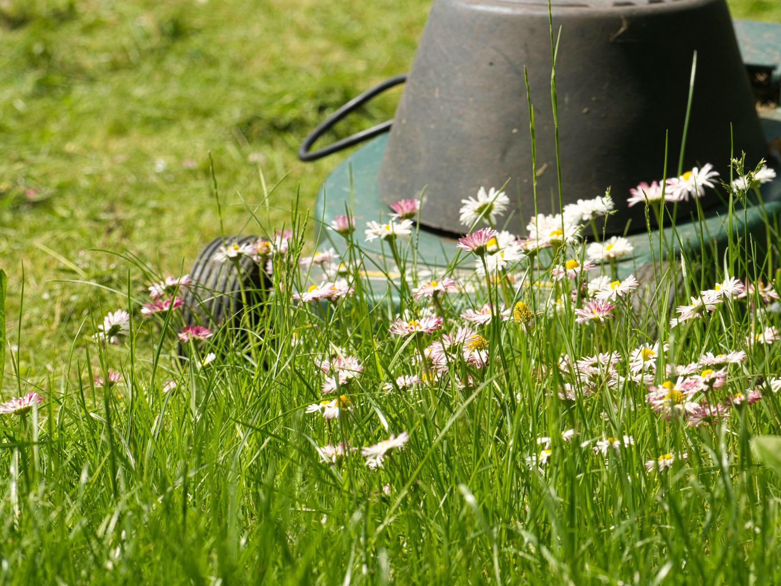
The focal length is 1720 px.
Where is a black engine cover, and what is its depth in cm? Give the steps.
Pixel: (592, 94)
Edges: (392, 130), (741, 61)
Size in the image = sqrt((741 - 392)^2 + (130 - 61)^2) = 356 px
Physical size ≈ 24.7 cm
Depth = focal length * physical size / size in the image = 1720 * 24.7 / 356 = 119.3 cm
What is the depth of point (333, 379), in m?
0.951
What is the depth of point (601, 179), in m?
1.183
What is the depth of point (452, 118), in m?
1.212
